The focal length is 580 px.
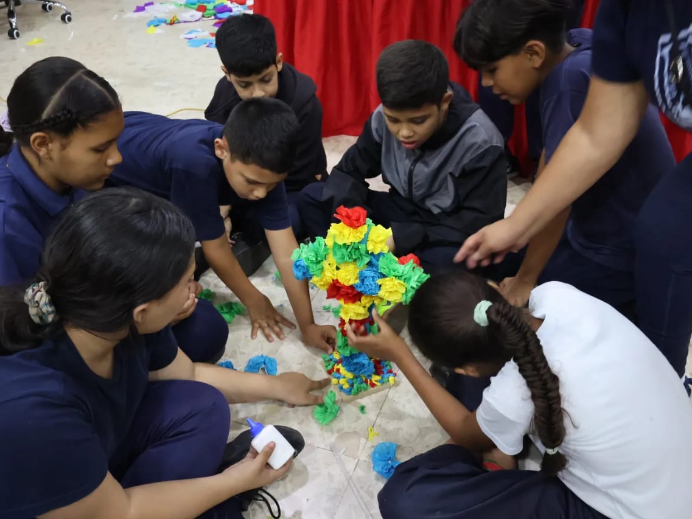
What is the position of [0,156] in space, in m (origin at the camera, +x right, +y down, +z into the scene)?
(-0.74, -0.22, 1.23)

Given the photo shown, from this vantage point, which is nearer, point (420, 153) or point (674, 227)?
point (674, 227)

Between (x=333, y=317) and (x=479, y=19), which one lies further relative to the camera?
(x=333, y=317)

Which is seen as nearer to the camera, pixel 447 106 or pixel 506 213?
pixel 447 106

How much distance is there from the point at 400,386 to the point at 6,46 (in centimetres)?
343

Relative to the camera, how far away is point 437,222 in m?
1.63

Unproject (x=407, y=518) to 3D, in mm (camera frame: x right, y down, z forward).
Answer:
(113, 478, 1069)

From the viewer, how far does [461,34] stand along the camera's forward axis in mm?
1389

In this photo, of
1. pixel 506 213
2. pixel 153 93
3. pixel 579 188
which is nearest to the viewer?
pixel 579 188

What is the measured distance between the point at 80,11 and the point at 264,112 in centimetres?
346

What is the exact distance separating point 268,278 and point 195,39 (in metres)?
2.33

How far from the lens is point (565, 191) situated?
118 cm

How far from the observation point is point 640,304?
117 cm

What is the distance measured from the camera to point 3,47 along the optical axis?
11.5 ft

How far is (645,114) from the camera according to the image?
1126 mm

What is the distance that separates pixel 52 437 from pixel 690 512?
3.20ft

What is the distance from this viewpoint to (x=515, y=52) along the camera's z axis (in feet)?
4.34

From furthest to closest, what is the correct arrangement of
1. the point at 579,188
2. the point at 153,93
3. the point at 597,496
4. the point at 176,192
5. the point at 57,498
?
the point at 153,93 → the point at 176,192 → the point at 579,188 → the point at 597,496 → the point at 57,498

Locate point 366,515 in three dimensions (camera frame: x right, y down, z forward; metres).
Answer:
(0.04, 0.52, 1.18)

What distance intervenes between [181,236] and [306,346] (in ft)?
2.54

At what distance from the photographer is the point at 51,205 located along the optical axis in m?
1.17

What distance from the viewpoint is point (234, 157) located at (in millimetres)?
1373

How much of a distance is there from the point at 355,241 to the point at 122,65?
2.69m
